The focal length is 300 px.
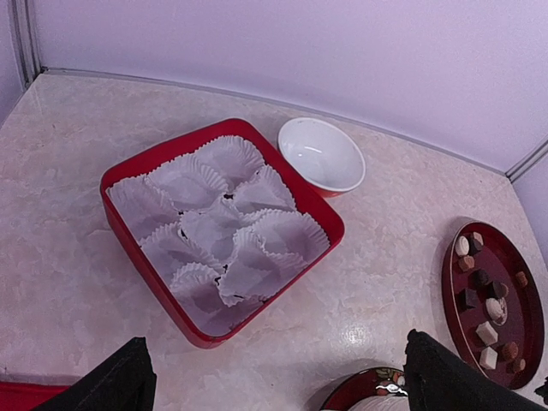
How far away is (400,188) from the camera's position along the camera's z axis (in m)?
0.461

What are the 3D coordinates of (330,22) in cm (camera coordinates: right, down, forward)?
(8.3, -27.2, 38.8)

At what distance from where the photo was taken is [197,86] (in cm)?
46.9

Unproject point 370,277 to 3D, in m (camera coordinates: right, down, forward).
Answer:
(0.116, 0.087, 0.349)

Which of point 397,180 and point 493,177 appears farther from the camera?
point 493,177

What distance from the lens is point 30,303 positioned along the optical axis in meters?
0.209

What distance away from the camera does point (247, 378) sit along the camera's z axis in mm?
245

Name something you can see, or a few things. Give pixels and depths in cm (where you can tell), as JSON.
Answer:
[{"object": "chocolate", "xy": [494, 289], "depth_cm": 38.2}, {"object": "dark red oval plate", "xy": [533, 319]}, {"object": "red box", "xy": [128, 249]}]

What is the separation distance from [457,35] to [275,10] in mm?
308

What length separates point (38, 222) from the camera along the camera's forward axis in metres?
0.250

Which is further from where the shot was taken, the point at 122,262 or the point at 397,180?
the point at 397,180

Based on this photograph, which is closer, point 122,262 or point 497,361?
point 122,262

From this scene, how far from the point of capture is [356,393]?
0.254m

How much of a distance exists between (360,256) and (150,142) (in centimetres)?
29.8

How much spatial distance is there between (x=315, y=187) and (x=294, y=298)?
0.122 metres

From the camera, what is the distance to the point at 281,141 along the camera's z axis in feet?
1.146

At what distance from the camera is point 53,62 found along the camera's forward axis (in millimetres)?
383

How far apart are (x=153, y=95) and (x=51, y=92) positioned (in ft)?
0.539
